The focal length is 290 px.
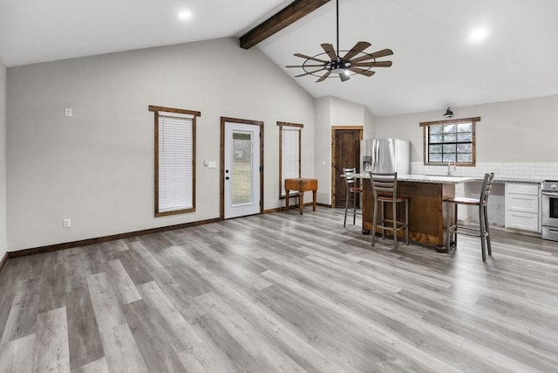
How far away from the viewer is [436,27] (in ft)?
14.5

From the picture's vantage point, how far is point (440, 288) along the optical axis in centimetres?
279

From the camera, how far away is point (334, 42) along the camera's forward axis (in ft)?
18.2

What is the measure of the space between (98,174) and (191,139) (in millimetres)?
1655

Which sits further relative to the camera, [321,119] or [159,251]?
[321,119]

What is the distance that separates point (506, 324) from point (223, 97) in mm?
5451

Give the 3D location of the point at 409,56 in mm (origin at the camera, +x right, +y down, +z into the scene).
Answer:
(2343, -2335, 5199)

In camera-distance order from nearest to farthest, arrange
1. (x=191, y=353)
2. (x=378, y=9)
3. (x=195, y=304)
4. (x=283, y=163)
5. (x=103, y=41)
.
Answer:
(x=191, y=353), (x=195, y=304), (x=103, y=41), (x=378, y=9), (x=283, y=163)

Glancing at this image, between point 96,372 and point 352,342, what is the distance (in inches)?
63.2

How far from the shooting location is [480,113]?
5.95 metres

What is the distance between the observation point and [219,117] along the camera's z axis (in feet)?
19.0

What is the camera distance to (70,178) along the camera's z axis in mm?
4117

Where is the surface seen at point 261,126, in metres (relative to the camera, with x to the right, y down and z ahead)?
(-0.40, -1.36, 6.54)

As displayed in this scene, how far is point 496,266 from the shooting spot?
3.33 metres

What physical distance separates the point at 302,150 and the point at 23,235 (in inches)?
221

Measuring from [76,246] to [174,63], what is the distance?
3.36m

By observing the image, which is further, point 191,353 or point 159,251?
point 159,251

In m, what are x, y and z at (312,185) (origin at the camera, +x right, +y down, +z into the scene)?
(0.79, -0.02, 6.83)

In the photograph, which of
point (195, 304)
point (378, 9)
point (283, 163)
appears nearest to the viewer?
point (195, 304)

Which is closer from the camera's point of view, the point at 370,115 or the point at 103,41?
the point at 103,41

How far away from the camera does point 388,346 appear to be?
194cm

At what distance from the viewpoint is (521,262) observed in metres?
3.48

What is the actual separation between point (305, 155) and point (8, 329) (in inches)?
250
